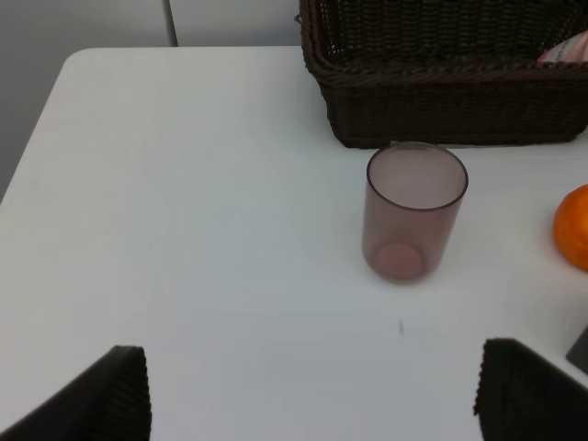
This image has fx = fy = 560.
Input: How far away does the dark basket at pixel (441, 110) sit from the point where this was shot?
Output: About 49.2 centimeters.
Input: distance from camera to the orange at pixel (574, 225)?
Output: It's about 43.0 centimeters away.
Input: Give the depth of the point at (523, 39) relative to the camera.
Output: Roughly 60.7 centimeters from the viewpoint.
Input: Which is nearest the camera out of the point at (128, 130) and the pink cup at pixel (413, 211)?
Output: Closer: the pink cup at pixel (413, 211)
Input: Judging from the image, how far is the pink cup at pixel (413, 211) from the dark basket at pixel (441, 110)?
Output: 16.6 centimeters or so.
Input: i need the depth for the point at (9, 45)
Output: About 67.0 centimeters.
